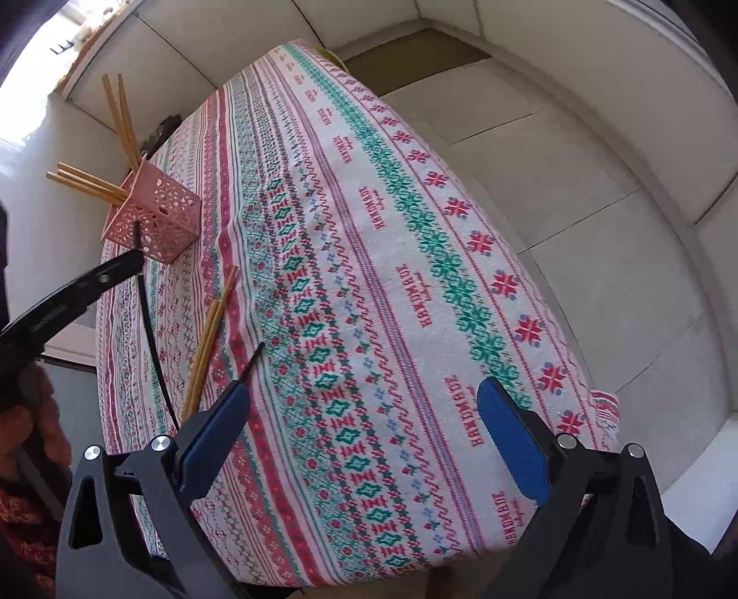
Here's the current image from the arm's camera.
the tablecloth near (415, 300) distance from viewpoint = 6 inches.
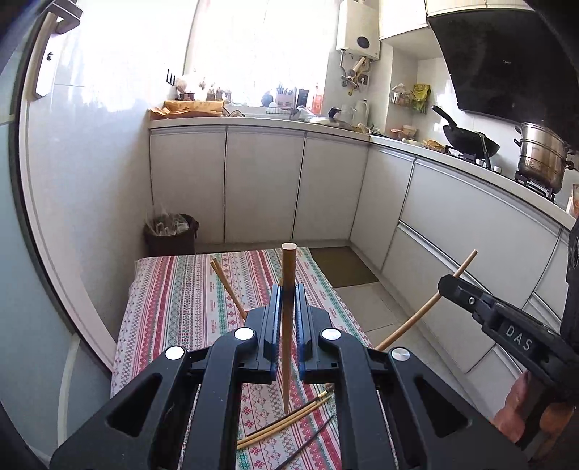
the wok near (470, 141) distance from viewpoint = 27 inches.
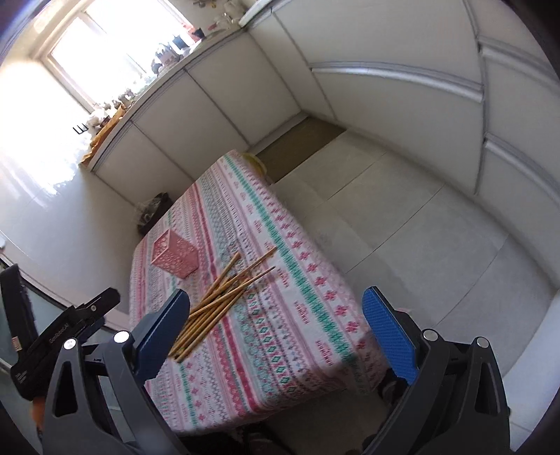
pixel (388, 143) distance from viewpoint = 28 inches.
